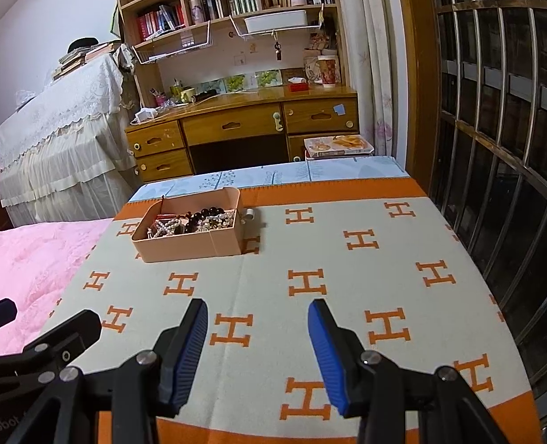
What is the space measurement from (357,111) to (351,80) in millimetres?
196

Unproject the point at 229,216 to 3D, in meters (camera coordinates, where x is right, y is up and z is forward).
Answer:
(-0.070, 0.008, 0.428)

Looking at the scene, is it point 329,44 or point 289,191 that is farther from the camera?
point 329,44

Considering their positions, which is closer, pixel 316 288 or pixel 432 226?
pixel 316 288

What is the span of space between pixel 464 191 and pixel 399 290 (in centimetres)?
65.4

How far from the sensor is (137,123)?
1.208 meters

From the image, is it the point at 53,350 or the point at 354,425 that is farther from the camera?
the point at 354,425

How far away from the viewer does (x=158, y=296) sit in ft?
1.121

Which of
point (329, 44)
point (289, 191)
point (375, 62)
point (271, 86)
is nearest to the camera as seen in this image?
point (289, 191)

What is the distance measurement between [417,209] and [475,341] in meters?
0.258

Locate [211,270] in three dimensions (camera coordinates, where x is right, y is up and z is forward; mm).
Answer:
(-88, -69, 374)

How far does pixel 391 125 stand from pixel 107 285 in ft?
3.891

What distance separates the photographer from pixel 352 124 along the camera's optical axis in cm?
114.9

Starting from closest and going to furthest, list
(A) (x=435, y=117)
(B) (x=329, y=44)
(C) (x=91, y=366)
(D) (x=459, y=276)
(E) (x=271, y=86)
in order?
(C) (x=91, y=366) < (D) (x=459, y=276) < (A) (x=435, y=117) < (B) (x=329, y=44) < (E) (x=271, y=86)

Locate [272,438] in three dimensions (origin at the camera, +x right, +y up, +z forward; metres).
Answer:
(0.002, -0.188, 0.181)

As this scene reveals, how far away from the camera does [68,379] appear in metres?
0.055

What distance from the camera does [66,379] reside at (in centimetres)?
5.5

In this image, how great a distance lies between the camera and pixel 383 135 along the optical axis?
112.7 centimetres

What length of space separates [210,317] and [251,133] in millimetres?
1059

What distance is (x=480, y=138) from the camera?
1.882 feet

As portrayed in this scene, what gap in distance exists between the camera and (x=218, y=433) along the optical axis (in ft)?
0.617

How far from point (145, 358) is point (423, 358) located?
263 millimetres

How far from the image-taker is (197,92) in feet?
5.228
